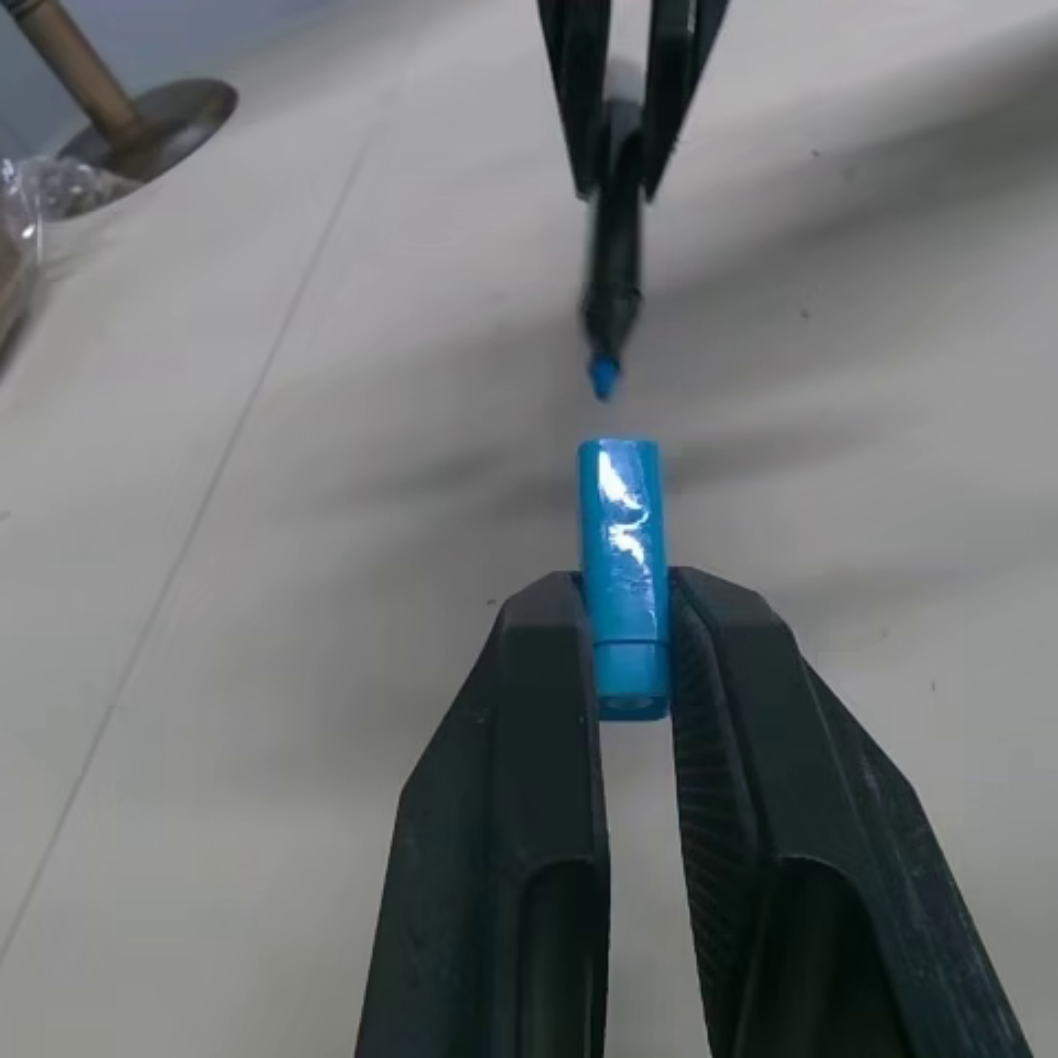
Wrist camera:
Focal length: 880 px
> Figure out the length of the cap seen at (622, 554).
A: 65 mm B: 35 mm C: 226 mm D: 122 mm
B
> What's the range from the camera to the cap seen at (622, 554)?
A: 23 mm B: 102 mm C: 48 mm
B
